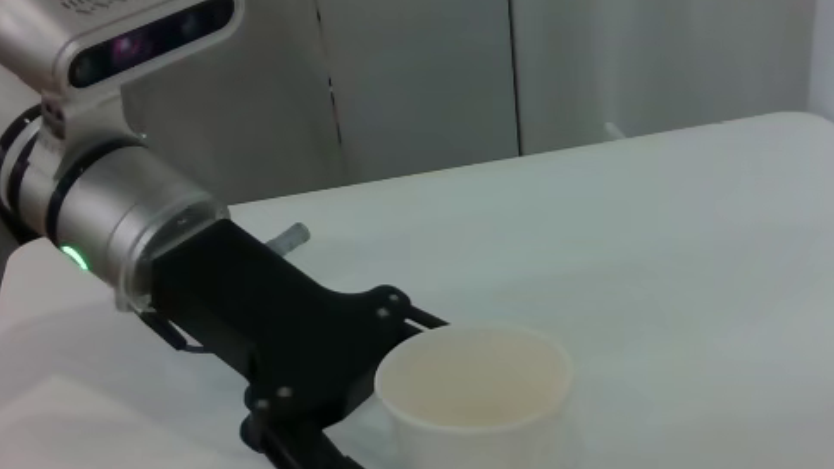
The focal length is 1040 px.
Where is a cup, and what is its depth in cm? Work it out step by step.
Position in the image: (476, 397)
Edge pixels: (402, 455), (559, 455)
Apparent size = 559 - 402 = 157 px
Physical size ~ 5.7 cm
Distance from the camera = focal length * physical size / apparent size = 1040 * 5.7 / 157 = 37.8 cm
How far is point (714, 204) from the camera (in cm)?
67.8
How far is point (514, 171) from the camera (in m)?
0.74
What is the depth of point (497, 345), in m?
0.40
